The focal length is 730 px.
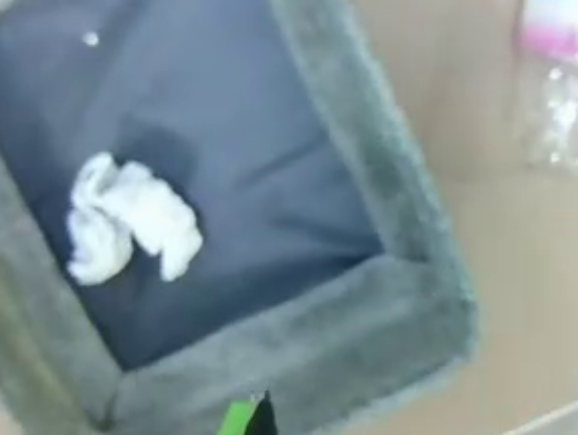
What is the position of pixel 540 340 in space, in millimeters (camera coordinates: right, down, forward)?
(144, 72, 409)

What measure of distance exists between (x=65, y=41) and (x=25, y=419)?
0.611 ft

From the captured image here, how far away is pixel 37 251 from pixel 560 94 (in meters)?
0.28

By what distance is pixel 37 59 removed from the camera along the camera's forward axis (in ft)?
1.20

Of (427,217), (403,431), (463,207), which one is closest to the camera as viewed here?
(427,217)

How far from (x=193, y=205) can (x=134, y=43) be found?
8.7cm

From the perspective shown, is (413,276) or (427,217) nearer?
(427,217)

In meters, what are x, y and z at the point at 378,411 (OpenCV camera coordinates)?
(0.038, 0.086, 0.322)

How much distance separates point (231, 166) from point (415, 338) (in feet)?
0.41

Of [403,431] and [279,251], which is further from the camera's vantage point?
[403,431]

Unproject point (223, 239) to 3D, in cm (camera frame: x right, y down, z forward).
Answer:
(-3.5, 1.1, 38.8)

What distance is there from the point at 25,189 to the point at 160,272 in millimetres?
86

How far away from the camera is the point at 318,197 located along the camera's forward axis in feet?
1.25

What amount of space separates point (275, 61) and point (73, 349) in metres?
0.19

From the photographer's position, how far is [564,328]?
16.04 inches

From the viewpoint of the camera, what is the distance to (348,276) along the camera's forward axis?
389mm

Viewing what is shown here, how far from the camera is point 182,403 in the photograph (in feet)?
1.33

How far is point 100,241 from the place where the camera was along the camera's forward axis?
1.176 feet

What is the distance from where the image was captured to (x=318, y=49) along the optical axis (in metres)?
0.36

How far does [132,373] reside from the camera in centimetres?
40.6

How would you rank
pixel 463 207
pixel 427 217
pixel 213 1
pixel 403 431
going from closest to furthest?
pixel 427 217 → pixel 213 1 → pixel 463 207 → pixel 403 431

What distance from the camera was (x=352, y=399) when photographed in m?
0.34

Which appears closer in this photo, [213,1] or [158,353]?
[213,1]
